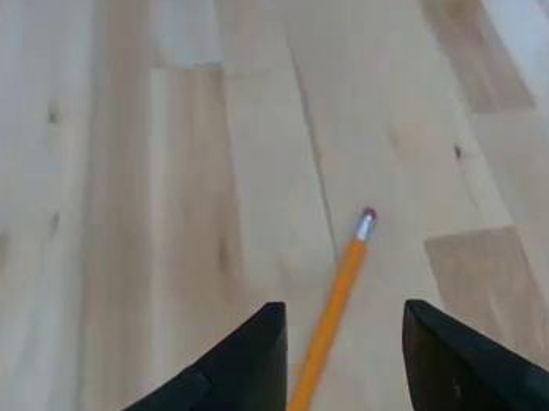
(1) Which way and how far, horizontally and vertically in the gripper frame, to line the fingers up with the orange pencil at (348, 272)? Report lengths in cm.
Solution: right 1.0 centimetres; down 4.3 centimetres
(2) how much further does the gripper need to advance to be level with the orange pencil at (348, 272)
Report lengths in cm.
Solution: about 12.4 centimetres
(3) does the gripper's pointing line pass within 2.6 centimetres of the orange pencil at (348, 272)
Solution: nope
